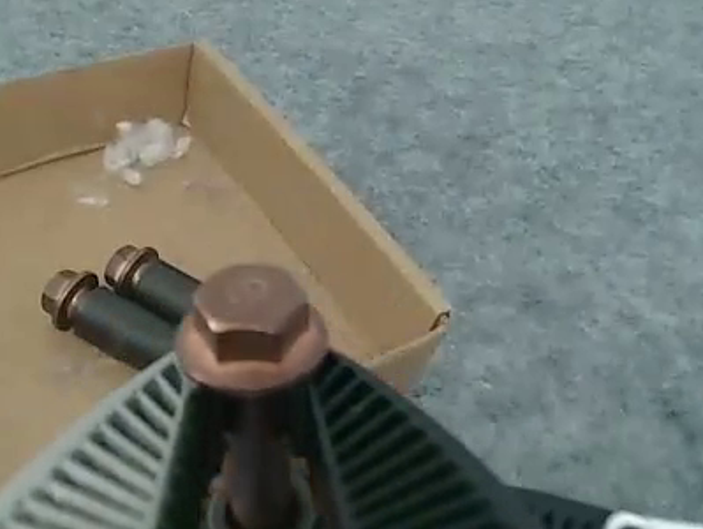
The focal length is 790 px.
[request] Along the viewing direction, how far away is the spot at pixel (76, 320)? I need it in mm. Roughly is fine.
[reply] about 250 mm
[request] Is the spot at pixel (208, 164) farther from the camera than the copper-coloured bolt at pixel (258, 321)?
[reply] yes
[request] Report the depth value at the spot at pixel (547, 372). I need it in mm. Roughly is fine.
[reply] about 269 mm
